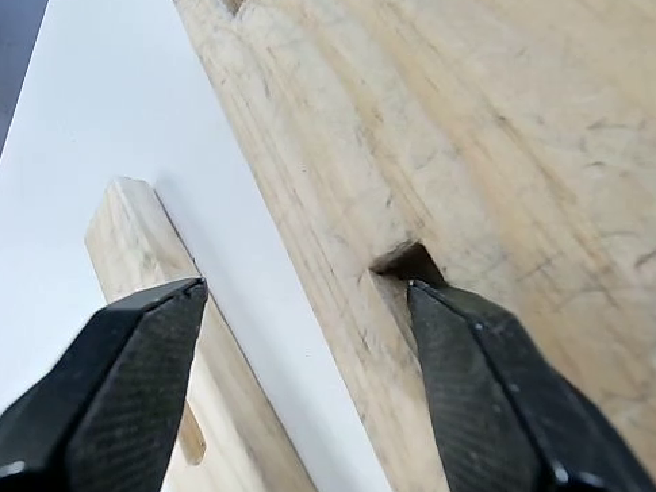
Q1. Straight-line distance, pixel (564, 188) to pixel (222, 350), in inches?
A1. Approx. 4.5 in

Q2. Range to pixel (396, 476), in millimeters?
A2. Approx. 101 mm

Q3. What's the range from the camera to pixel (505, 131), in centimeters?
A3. Approx. 9.3 cm

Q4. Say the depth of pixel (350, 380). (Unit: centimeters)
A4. Approx. 11.0 cm

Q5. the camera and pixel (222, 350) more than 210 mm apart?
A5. No

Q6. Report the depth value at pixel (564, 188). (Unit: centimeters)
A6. Approx. 8.6 cm

